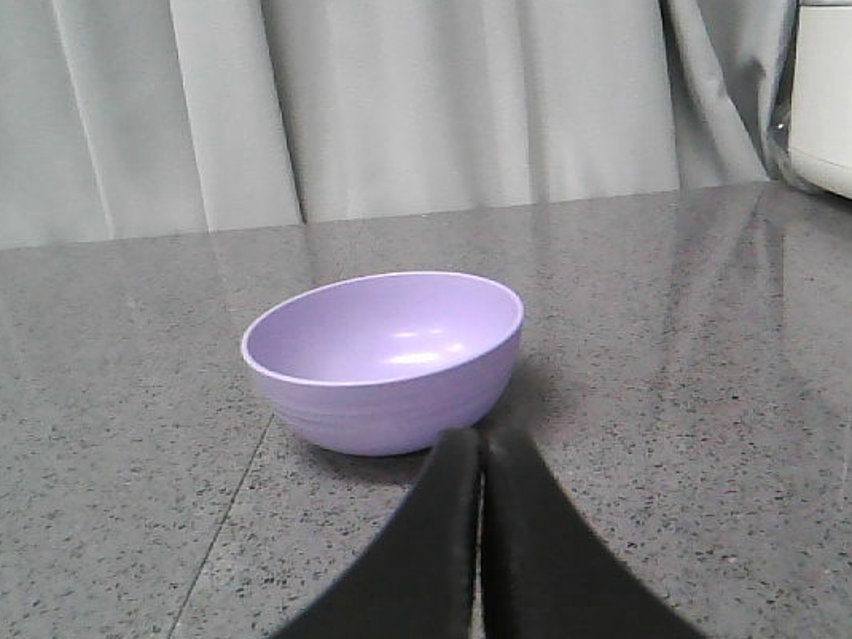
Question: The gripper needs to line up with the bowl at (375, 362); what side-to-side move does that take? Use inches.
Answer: Left by 2.2 inches.

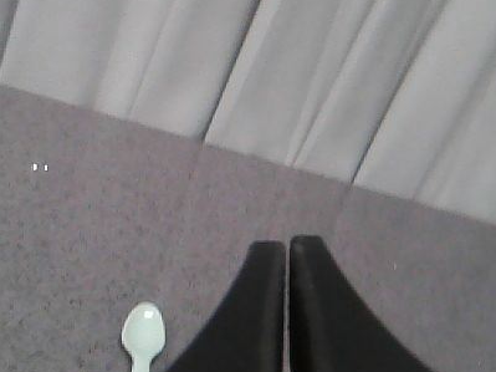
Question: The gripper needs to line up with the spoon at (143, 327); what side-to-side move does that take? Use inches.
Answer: Left by 4.0 inches.

